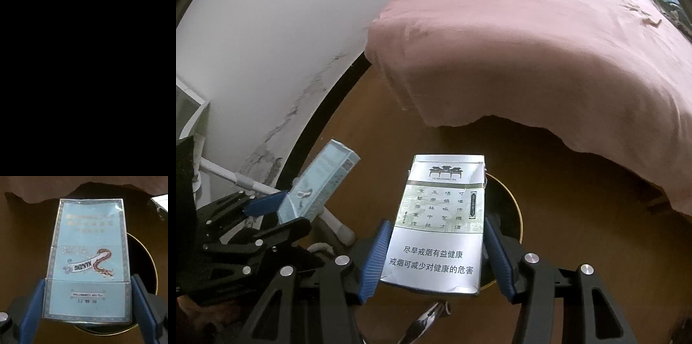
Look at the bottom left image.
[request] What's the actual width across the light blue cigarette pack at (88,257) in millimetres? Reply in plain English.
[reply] Looks like 55 millimeters.
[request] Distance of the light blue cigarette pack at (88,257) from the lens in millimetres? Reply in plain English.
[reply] 126 millimeters, roughly.
